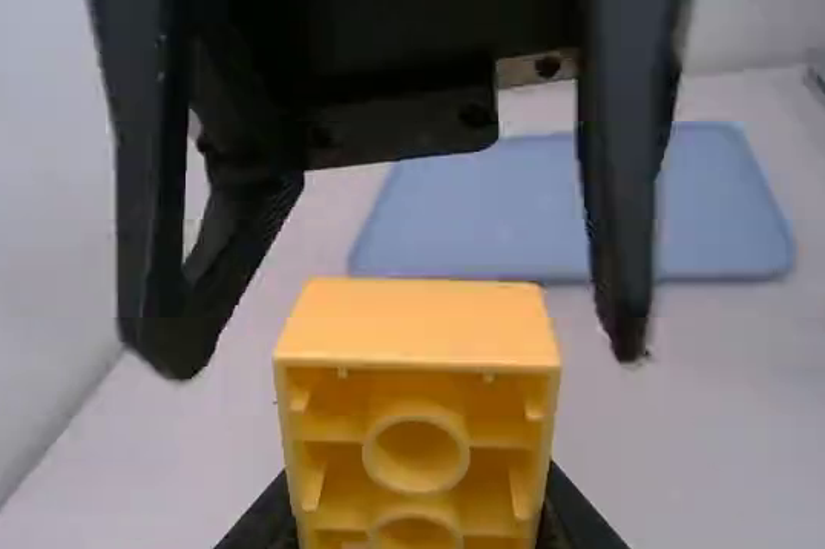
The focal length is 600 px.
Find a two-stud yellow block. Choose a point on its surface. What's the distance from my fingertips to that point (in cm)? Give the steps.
Where the fingertips would meet: pixel (416, 491), depth ~ 9.5 cm
Two-stud yellow block: pixel (419, 322), depth ~ 7.5 cm
Forward = object depth - fingertip depth = 7.5 - 9.5 = -2.0 cm
Right of the fingertips ~ 0.0 cm
Down from the fingertips ~ -2.8 cm
Straight-line distance = sqrt(forward**2 + right**2 + down**2) = sqrt((-2.0)**2 + 0.0**2 + (-2.8)**2) = 3.4 cm
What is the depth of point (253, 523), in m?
0.071
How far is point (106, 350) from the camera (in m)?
0.552
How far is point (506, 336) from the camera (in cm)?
7.2
